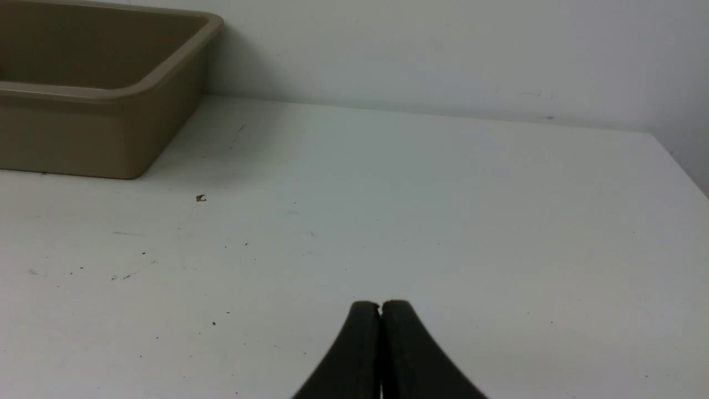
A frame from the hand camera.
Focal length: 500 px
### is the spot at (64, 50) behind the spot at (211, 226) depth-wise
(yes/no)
yes

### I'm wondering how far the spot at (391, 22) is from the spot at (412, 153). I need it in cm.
13.5

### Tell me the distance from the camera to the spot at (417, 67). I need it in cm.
52.0

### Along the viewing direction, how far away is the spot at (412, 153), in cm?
46.7

